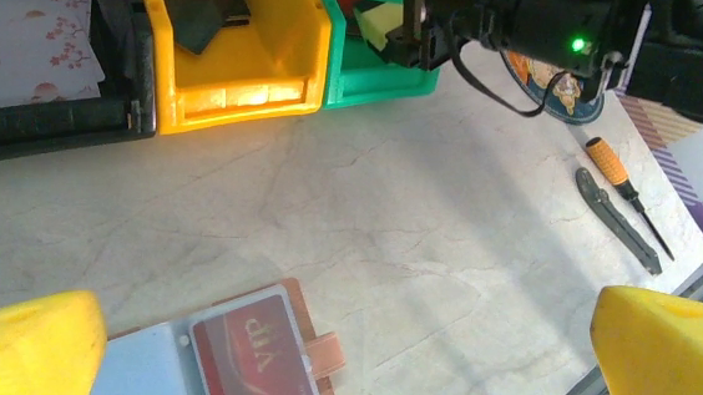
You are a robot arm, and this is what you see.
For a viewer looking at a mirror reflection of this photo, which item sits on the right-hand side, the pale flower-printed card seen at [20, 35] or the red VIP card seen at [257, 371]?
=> The pale flower-printed card.
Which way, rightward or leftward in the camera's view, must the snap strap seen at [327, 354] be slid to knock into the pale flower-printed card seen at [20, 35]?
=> Leftward.
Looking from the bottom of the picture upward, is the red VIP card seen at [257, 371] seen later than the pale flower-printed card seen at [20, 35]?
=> No.
